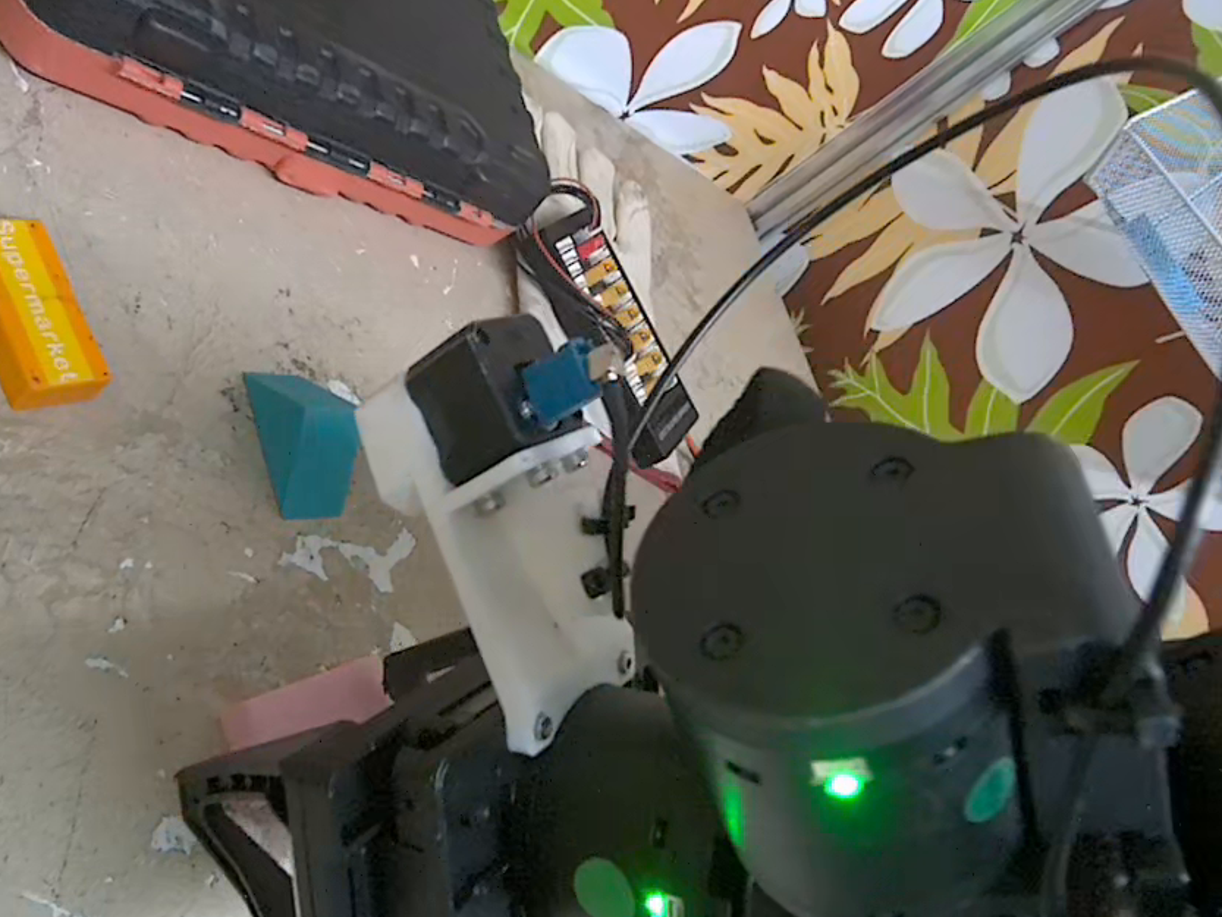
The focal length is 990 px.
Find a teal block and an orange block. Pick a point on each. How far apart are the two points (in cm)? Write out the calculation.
Teal block: at (310, 436), depth ≈ 36.3 cm
Orange block: at (6, 264), depth ≈ 31.0 cm
Offset across the image ≈ 9.8 cm
Depth offset = 36.3 − 31.0 = 5.3 cm
Straight-line distance = √(offset across the image² + depth offset²) = √(9.8² + 5.3²) = 11.1 cm
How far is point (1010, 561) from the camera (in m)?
0.14
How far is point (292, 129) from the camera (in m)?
0.42
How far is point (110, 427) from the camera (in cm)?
32.9
